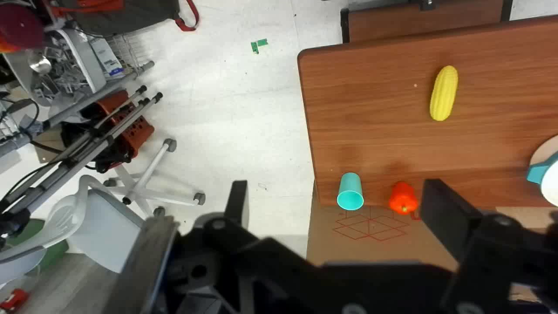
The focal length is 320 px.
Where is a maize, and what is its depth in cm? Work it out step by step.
Position in the image: (444, 93)
Opposite edges: (437, 121), (450, 65)
Apparent size = √((450 - 437)² + (121 - 65)²) = 57 px
Physical size ≈ 9.8 cm
Depth = focal length × physical size / apparent size = 320 × 9.8 / 57 = 55.0 cm
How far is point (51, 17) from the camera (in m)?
1.145
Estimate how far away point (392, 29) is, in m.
1.052
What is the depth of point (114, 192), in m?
1.829
